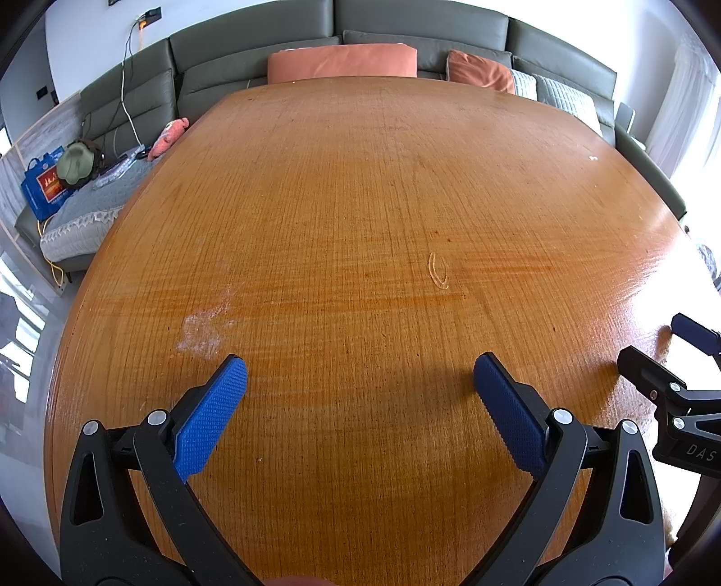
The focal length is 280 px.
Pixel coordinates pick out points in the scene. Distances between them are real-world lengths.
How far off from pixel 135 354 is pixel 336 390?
11.3cm

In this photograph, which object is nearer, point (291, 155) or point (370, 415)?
point (370, 415)

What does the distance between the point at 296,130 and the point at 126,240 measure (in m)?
0.197

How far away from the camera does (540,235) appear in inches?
6.60

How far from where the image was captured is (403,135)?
243 millimetres

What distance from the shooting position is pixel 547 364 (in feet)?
0.371

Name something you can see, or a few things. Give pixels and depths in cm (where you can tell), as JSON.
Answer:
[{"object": "grey sofa", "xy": [360, 32]}, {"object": "green hat", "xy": [76, 164]}, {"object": "orange wooden table", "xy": [360, 203], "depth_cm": 17.9}, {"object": "blue bag", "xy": [45, 187]}]

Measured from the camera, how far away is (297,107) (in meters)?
0.297

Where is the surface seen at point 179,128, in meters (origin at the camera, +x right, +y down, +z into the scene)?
(-0.775, -0.679, 0.848)

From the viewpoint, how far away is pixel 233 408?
0.309 ft

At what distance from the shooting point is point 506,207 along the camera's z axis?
0.600 ft

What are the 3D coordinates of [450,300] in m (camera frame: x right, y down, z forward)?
(0.044, 0.006, 0.136)

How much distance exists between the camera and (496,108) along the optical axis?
0.336m

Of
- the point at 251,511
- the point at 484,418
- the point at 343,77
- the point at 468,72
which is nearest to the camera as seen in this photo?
the point at 251,511

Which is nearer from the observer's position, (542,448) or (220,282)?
(542,448)

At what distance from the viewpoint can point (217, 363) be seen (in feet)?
0.373

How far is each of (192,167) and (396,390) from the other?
0.879ft

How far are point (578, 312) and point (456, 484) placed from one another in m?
0.120
